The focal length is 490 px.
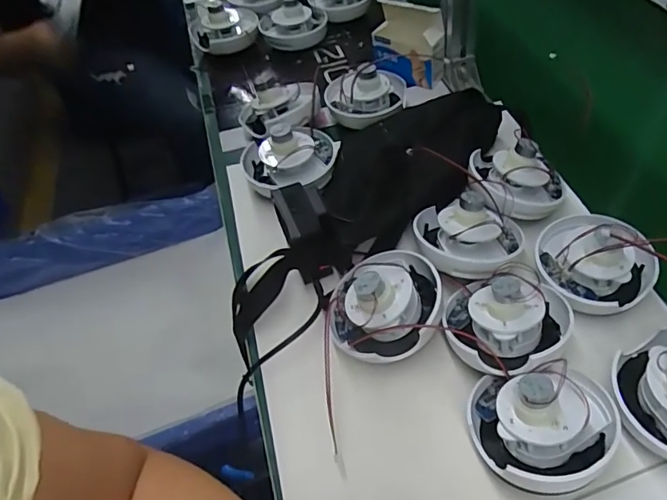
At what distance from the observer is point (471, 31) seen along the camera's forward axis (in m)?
0.626

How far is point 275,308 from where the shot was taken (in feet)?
1.594

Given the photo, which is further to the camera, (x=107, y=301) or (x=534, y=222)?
(x=107, y=301)

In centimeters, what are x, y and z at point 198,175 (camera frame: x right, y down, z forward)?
(-35.7, -20.2, 141.6)

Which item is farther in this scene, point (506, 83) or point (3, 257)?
point (3, 257)

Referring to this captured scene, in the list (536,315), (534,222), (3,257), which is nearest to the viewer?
(536,315)

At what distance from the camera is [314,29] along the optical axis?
0.792 metres

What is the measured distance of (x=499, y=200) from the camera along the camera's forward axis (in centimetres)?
47.3

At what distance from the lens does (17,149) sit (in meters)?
1.509

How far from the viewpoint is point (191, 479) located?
0.373 meters

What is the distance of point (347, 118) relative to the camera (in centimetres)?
62.2

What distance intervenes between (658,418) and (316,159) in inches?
16.96

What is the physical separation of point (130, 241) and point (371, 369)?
1.832ft

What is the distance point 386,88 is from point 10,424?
0.516m

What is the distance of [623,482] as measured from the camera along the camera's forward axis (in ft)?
1.135

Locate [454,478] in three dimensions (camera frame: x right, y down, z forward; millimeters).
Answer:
(101, 190, 399)

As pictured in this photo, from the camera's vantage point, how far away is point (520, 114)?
0.744 m

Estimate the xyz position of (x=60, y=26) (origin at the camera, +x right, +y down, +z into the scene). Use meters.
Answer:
(-0.444, -0.370, 0.904)

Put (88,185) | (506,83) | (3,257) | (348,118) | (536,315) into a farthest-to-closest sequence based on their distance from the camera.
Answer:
(88,185)
(3,257)
(506,83)
(348,118)
(536,315)

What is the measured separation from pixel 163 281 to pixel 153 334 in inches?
4.68

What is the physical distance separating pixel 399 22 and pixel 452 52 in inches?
3.22

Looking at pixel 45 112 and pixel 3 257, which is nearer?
pixel 3 257

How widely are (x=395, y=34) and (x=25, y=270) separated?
2.129 feet
